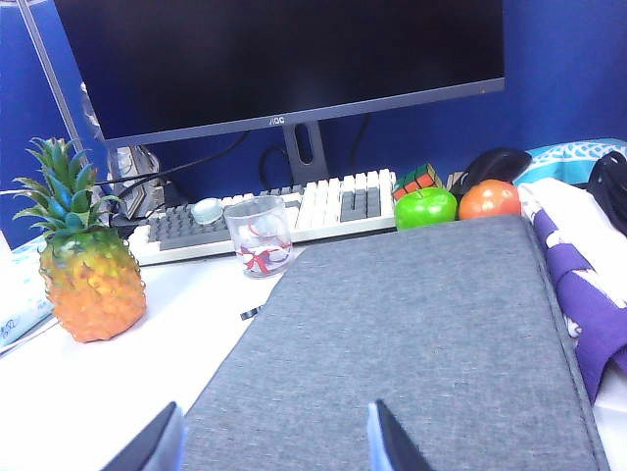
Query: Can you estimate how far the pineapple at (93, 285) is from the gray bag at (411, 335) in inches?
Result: 13.6 inches.
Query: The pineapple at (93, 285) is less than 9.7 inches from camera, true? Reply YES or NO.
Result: NO.
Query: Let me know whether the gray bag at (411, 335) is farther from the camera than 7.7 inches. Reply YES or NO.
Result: YES.
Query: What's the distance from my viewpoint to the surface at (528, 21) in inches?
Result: 24.4 inches.
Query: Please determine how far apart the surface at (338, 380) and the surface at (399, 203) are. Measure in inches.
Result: 11.5 inches.
